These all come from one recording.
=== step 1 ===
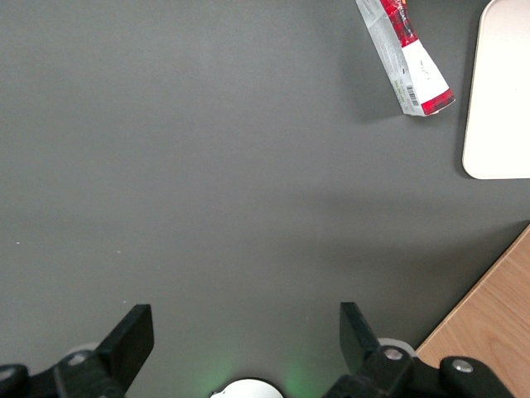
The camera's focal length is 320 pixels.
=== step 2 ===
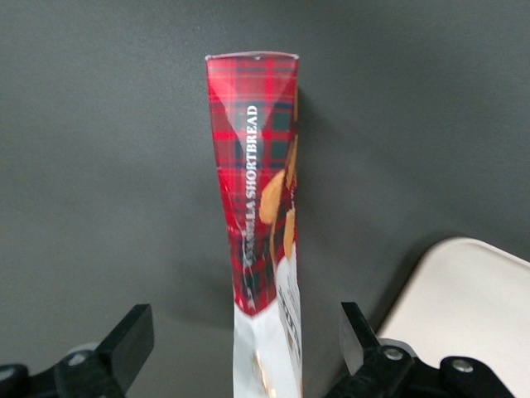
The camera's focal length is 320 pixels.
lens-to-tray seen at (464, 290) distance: 27 centimeters
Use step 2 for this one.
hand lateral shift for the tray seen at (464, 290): 18 centimeters right
